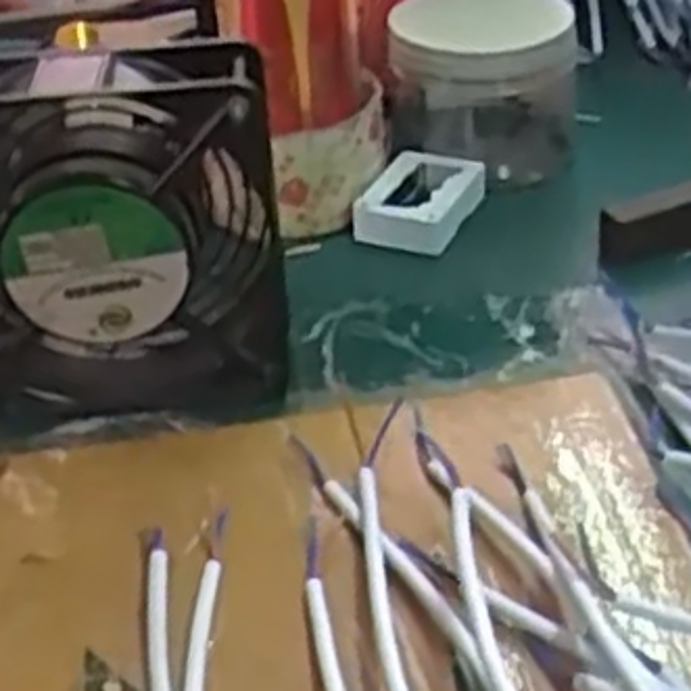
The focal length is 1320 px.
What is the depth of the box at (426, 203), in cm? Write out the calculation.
Opposite edges: (353, 203), (480, 203)
Actual span ≈ 5.5 cm
Span in the image = 480 - 353 = 127 px
Distance from the camera = focal length × actual span / span in the image = 1320 × 5.5 / 127 = 57.2 cm
